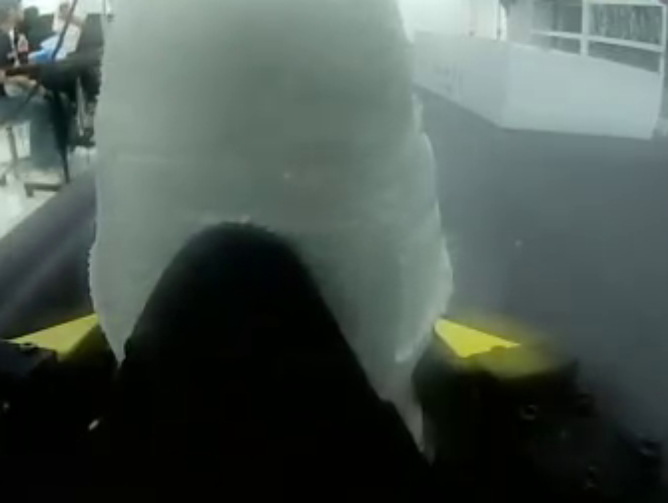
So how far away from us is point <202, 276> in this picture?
It's about 0.071 meters away.
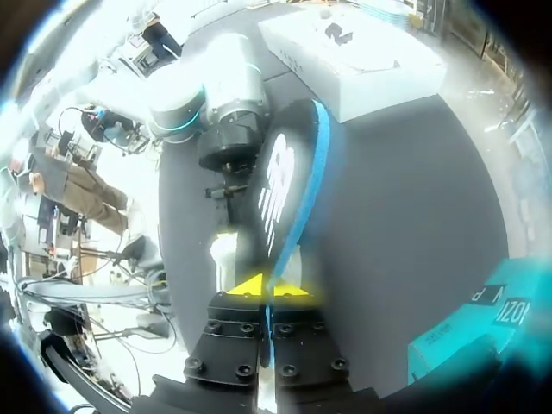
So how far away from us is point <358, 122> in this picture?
It's about 0.257 meters away.
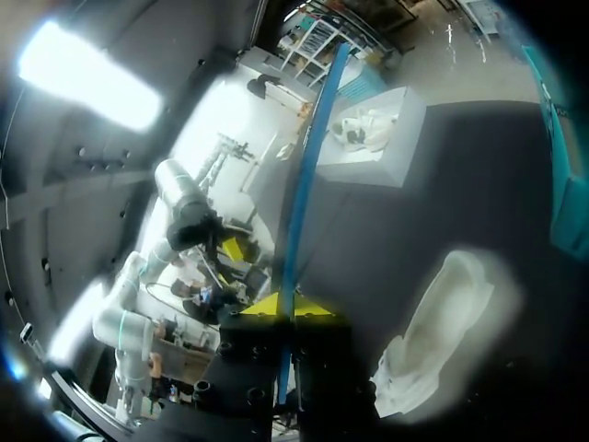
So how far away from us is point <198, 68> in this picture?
It's about 3.238 meters away.
